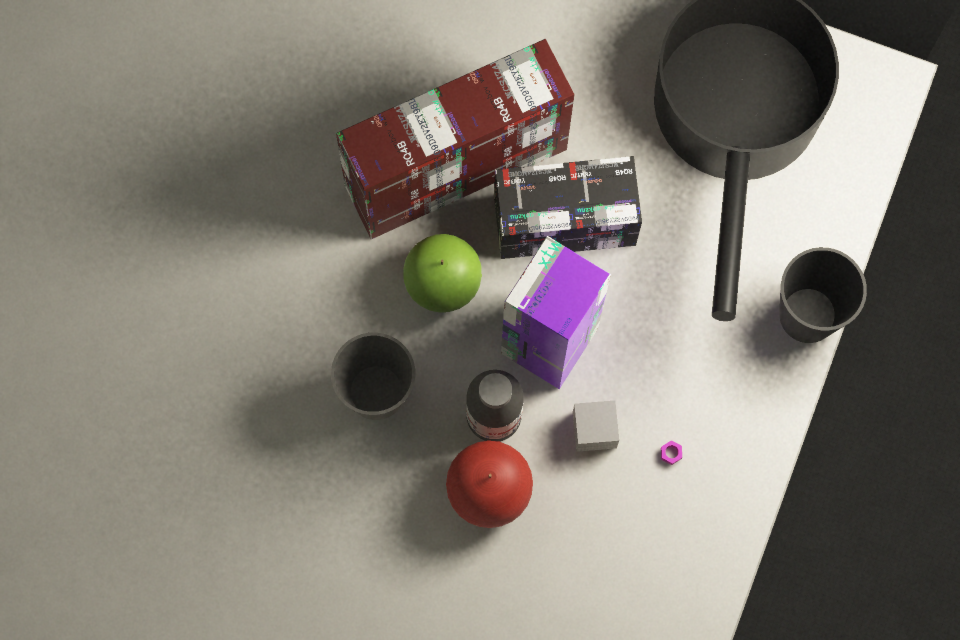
### If I drew a straight line from the surface at 812,1 to the cup seen at 820,294, how long would it be, in meters?
Approximately 0.54 meters

### If I drew a straight line from the box seen at 567,206 to the bottle seen at 494,405, how long would it be, in meters?
Approximately 0.21 meters

### If I drew a straight line from the surface at 836,537 to the surface at 539,107, how long would it be, in meters?
Approximately 0.98 meters

### If I drew a straight line from the surface at 678,637 to the surface at 250,63, how long would it be, in meters?
Approximately 0.70 meters

